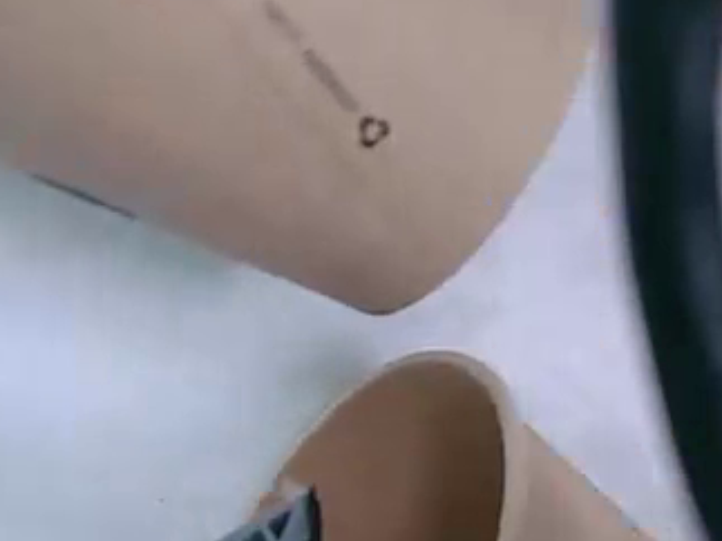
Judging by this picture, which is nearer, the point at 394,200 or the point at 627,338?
the point at 394,200

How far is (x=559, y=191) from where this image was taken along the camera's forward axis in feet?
0.575

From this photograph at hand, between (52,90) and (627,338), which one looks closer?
(52,90)

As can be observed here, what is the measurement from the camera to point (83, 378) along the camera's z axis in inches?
7.18

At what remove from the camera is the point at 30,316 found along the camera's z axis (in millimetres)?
178

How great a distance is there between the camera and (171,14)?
99mm

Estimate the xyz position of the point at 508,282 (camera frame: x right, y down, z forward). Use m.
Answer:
(0.026, 0.002, 0.180)

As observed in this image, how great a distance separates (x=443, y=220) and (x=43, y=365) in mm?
94

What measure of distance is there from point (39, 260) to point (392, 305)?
0.243 feet

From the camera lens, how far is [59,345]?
0.180 m

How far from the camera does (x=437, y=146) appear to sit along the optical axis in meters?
0.115

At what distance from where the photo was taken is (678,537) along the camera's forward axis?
0.655ft

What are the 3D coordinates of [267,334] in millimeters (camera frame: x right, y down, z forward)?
(-17, 11, 181)

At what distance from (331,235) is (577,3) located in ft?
0.138

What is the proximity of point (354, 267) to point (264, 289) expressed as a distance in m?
0.057

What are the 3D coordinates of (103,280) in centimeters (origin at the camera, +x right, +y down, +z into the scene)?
(-4.5, 0.2, 17.7)

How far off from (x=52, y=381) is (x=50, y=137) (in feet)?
0.277

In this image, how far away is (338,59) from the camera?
107mm

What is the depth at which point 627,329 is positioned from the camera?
0.184m

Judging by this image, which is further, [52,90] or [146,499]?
[146,499]

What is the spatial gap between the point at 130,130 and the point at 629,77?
0.094 meters
